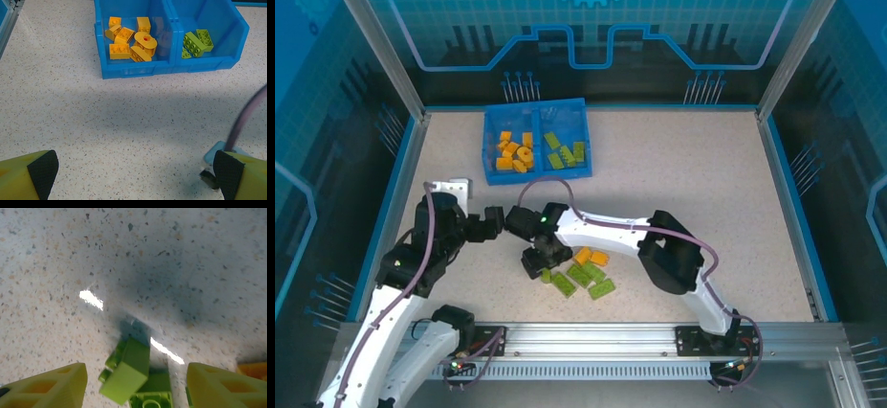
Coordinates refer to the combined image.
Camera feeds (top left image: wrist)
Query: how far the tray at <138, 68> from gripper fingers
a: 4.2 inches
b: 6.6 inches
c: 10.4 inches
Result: c
